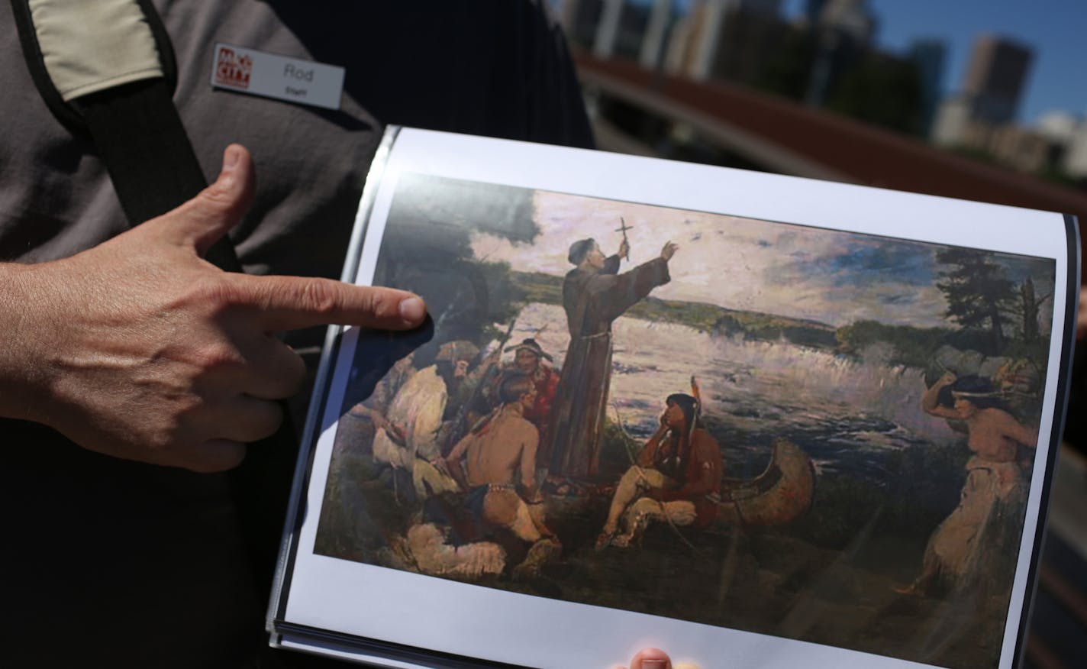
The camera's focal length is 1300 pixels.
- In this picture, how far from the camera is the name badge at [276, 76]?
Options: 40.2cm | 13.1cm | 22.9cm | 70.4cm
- 70.4cm
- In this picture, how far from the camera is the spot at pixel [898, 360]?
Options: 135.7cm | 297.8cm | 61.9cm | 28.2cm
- 61.9cm
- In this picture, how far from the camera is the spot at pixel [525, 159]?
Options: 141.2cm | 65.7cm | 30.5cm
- 65.7cm
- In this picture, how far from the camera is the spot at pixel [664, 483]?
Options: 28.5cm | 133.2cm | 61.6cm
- 61.6cm
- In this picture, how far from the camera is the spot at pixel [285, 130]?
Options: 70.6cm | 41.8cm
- 70.6cm
